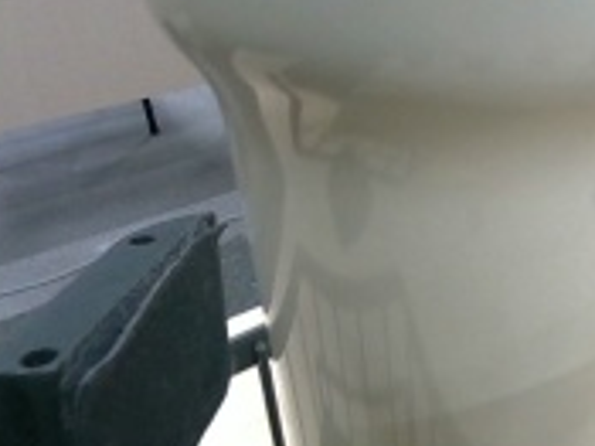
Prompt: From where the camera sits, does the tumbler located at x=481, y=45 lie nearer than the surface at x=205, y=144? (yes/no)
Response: Yes.

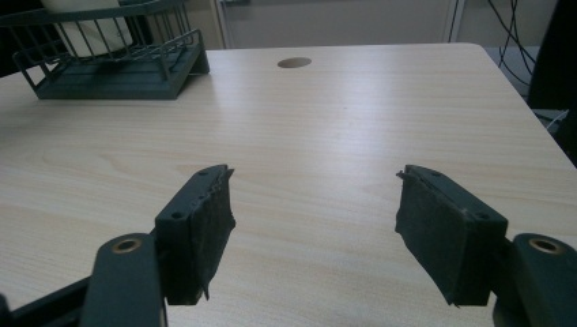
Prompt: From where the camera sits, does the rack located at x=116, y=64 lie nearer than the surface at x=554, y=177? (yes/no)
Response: No.

